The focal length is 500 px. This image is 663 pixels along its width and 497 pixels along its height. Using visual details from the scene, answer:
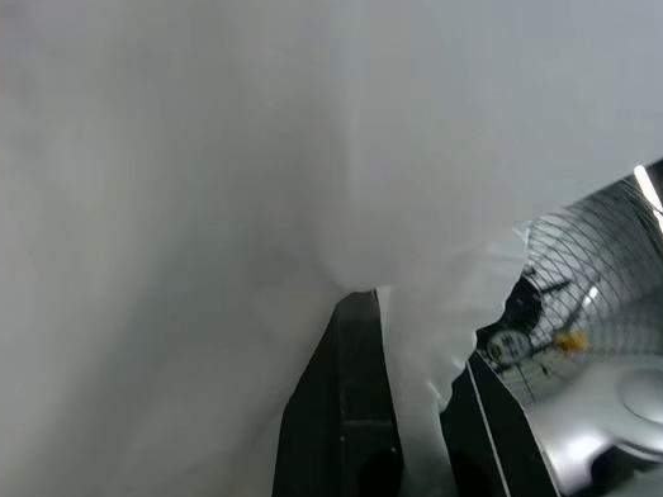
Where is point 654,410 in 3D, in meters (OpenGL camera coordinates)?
(0.164, -0.082, -0.249)

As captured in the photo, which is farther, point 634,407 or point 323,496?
point 634,407

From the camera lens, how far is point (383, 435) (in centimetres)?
6.0

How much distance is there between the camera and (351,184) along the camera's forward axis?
0.080m

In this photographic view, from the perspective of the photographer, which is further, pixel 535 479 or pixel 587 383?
pixel 587 383

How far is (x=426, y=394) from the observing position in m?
0.063

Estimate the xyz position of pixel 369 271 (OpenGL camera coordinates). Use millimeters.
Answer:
(6, -4, -75)

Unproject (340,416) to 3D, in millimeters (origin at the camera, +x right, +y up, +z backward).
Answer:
(1, -21, -60)

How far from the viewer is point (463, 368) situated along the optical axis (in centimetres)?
6.6

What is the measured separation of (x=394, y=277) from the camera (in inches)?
3.08

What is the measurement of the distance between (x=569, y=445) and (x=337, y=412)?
233 millimetres

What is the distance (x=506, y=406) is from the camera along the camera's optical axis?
6.1 cm

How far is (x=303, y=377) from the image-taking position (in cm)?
6.8

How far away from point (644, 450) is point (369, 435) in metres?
0.250

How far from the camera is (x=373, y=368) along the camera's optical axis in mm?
67

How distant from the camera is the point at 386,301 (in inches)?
3.14

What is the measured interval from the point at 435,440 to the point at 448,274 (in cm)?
3.0

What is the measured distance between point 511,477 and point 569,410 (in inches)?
9.12

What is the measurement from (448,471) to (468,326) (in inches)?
0.86
